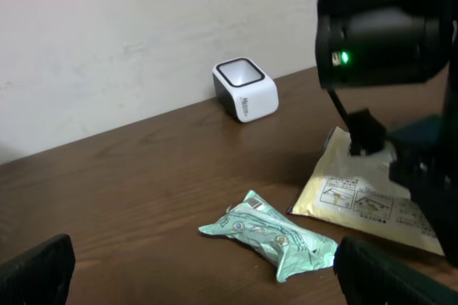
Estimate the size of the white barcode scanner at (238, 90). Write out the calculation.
Actual size ≈ 10.7 cm
Opposite edges: (218, 97), (272, 79)
Apparent size = sqrt((272 - 218)^2 + (97 - 79)^2) = 57 px
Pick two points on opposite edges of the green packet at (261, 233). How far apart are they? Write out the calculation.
Actual size ≈ 10.0 cm
Opposite edges: (226, 212), (318, 268)
Apparent size = sqrt((318 - 226)^2 + (268 - 212)^2) = 108 px
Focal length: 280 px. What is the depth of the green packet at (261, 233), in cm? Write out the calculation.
Distance = focal length * actual size / apparent size = 280 * 10.0 / 108 = 25.9 cm
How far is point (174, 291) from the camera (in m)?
0.256
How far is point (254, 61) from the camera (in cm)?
62.1
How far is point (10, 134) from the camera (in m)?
0.519
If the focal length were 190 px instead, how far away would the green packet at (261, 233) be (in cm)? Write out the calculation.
Distance = focal length * actual size / apparent size = 190 * 10.0 / 108 = 17.6 cm
